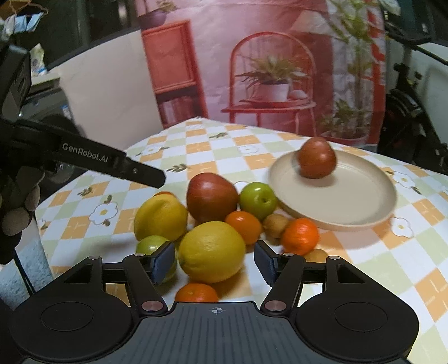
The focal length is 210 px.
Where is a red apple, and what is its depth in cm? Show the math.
Position in the image: (212, 197)
Endpoints: (186, 199), (238, 194)
Apparent size = √((238 - 186)² + (199 - 194)²) = 52 px
Actual size ≈ 5.8 cm
Distance from the camera = focal length · actual size / apparent size = 210 · 5.8 / 52 = 23.4 cm
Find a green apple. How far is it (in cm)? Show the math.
Position in the image: (257, 197)
Endpoints: (242, 190), (275, 209)
Apparent size = √((275 - 242)² + (209 - 190)²) = 38 px
Actual size ≈ 4.4 cm
Distance from the camera = focal length · actual size / apparent size = 210 · 4.4 / 38 = 24.3 cm
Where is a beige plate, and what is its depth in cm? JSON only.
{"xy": [357, 197], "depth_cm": 24.6}
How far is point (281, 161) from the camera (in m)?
0.32
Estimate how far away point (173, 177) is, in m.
0.37
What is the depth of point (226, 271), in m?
0.17
